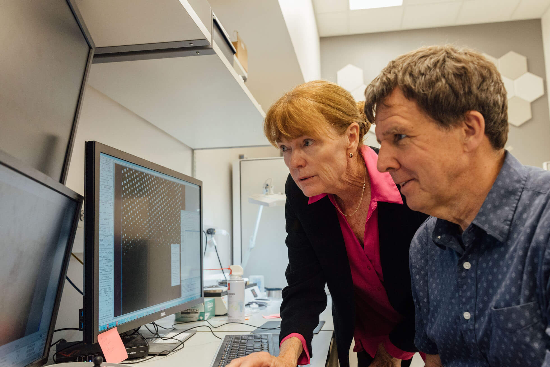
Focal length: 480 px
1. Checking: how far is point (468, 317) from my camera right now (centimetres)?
90.2 cm
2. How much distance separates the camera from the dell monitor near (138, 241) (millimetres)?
1146 mm
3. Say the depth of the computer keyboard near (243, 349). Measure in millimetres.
1157 mm
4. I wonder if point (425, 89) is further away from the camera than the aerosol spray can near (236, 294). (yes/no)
no
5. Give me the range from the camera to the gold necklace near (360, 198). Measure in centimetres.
138.3 cm
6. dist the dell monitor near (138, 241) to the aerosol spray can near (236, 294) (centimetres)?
51.0 cm
